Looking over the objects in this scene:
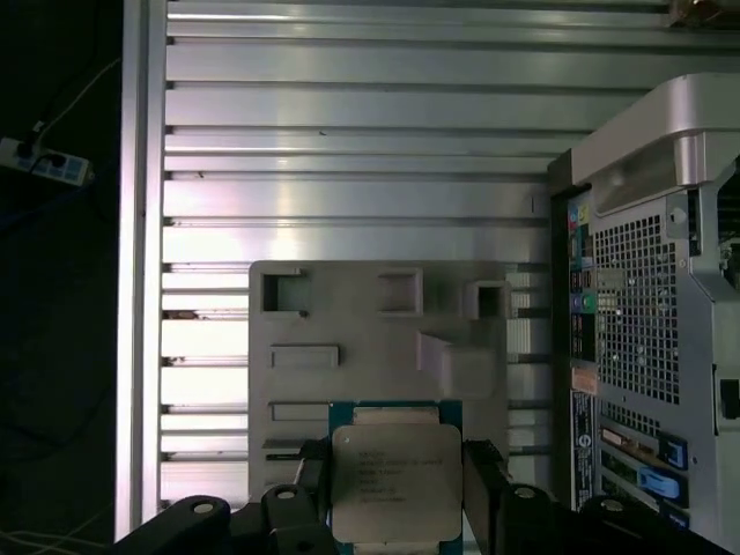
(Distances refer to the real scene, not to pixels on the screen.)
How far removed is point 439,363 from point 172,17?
376mm

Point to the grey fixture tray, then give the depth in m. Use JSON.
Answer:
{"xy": [382, 335], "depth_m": 0.385}

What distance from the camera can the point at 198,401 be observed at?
384mm

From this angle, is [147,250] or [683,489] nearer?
[683,489]

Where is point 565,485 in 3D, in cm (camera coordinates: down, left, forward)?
(16.8, -16.3, 37.8)

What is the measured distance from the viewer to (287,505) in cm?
10.3

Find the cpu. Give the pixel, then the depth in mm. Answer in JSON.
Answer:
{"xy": [396, 491], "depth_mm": 144}

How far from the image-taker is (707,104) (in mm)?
234

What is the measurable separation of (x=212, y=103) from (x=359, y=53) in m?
0.135

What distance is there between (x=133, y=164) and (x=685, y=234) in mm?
407

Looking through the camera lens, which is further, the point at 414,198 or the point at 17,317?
the point at 17,317

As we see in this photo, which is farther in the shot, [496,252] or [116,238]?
[116,238]

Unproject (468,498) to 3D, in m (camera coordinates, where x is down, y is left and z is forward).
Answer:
(0.065, -0.030, 0.136)

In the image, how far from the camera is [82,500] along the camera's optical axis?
1.158 metres

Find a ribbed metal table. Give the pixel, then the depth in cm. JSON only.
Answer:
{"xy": [348, 152], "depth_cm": 39.7}

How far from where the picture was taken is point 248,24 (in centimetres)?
39.7

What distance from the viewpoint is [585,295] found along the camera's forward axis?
356 millimetres

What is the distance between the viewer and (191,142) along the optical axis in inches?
15.43

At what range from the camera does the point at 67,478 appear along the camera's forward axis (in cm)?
115.8

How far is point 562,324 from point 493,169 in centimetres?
14.6
